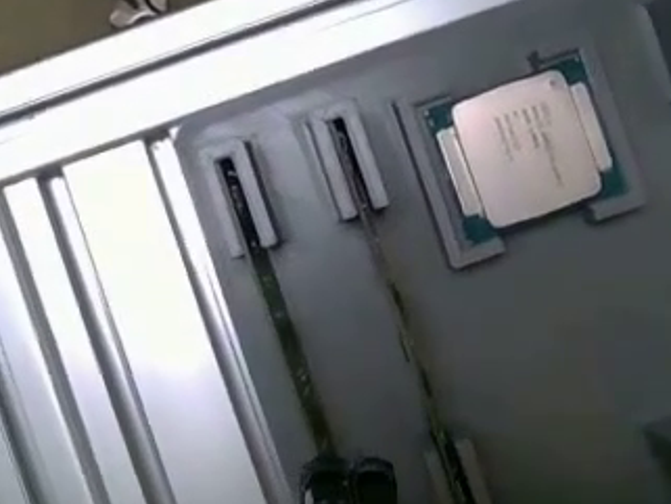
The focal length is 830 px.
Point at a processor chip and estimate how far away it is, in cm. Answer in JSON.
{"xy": [523, 141], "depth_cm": 25.7}
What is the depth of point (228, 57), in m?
0.28
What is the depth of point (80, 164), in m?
0.28
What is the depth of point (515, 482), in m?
0.27
